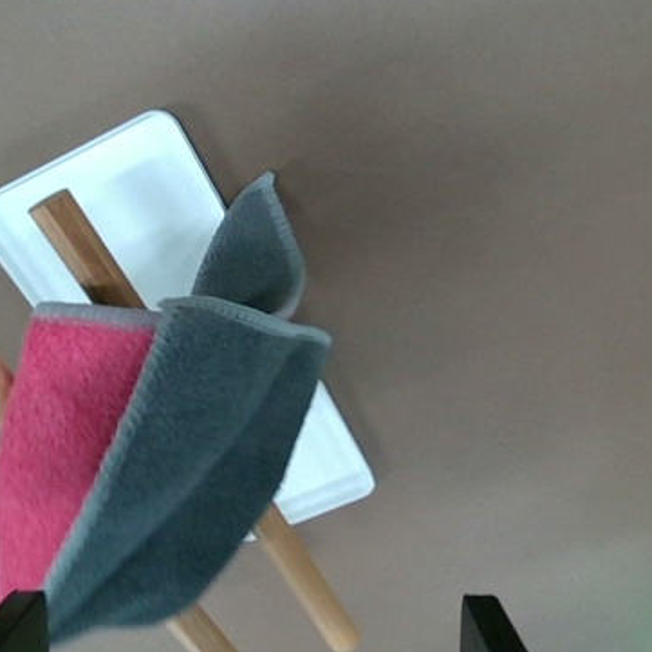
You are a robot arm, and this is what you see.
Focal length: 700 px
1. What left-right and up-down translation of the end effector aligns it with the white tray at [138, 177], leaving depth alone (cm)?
The offset is 6.4 cm left and 12.3 cm up.
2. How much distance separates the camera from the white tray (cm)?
Close to 31.7 cm.
